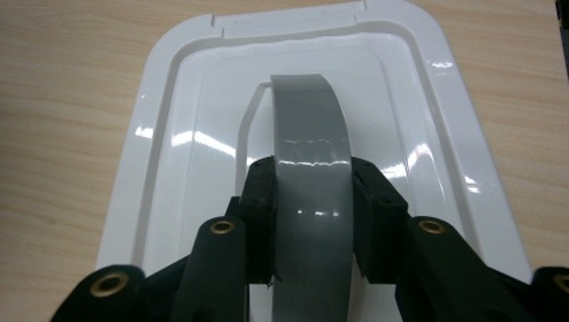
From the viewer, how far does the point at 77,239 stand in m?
0.146

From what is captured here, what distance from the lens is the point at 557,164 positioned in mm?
139

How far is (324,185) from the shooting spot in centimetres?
8.0

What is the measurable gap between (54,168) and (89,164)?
0.068 ft

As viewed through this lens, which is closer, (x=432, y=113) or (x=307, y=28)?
(x=432, y=113)

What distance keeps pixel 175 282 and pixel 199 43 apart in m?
0.158

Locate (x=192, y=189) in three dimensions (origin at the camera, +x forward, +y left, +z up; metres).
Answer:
(0.148, 0.046, -0.015)

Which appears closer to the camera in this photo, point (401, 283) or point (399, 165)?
point (401, 283)

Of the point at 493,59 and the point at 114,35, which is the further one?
the point at 114,35

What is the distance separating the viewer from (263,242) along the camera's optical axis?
71 mm

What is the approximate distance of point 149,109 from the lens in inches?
6.39

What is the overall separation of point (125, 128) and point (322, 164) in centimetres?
13.8

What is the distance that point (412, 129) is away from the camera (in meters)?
0.149

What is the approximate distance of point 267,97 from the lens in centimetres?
16.5

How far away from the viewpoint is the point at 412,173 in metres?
0.141

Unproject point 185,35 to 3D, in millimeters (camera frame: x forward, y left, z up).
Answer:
(183, 62, 79)

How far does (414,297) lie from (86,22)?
262mm
